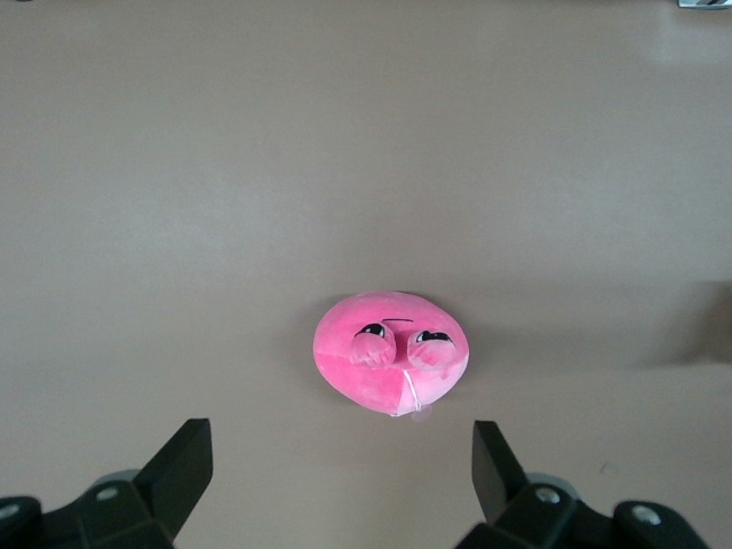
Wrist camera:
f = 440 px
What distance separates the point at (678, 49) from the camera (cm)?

Roughly 60.6 cm from the viewpoint.

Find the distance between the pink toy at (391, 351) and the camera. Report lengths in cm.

Approximately 44.1 cm.

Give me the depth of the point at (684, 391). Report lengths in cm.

Its depth is about 64.0 cm.

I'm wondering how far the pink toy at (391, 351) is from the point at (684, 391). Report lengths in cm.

Close to 48.9 cm.

